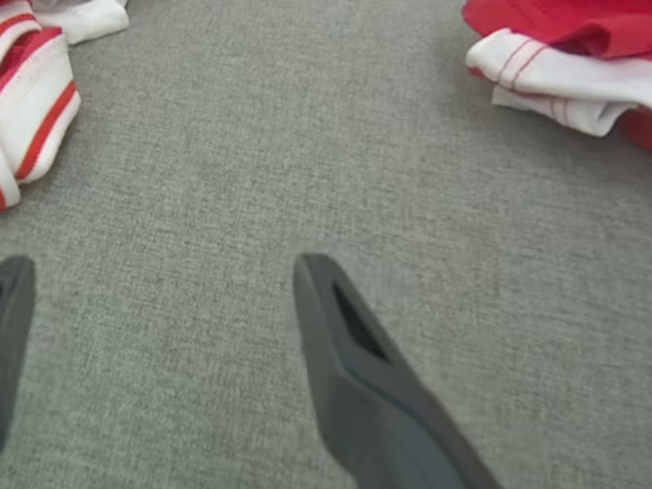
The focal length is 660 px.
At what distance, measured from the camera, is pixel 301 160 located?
0.21 m

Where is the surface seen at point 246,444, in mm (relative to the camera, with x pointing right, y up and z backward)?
(-18, -46, -147)

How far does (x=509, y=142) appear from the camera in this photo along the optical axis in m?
0.23

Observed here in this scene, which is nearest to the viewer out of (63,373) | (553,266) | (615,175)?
(63,373)

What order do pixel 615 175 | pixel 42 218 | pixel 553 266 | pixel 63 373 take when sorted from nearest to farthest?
pixel 63 373 → pixel 42 218 → pixel 553 266 → pixel 615 175

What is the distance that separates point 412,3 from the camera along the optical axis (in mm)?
299

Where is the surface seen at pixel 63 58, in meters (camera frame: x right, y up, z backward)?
(-0.083, 0.060, -0.194)

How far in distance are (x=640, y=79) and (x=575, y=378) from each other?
90 mm

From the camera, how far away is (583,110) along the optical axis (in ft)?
0.72

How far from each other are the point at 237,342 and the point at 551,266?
9.2 centimetres

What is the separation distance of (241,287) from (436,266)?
55 millimetres

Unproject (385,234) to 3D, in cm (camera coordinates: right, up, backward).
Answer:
(1.6, 0.3, -19.4)

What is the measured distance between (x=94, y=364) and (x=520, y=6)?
6.98 inches

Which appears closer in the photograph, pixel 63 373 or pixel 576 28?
pixel 63 373

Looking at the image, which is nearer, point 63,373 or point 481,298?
point 63,373

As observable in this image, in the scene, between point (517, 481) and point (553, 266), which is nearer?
point (517, 481)

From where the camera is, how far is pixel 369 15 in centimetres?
28.3

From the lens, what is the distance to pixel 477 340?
0.18 metres

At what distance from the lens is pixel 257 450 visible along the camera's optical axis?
0.482 ft

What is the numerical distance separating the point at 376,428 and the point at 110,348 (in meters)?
0.10

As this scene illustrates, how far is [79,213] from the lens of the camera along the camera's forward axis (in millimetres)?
175

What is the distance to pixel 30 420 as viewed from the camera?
5.43 inches

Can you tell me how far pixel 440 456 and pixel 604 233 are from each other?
0.16m
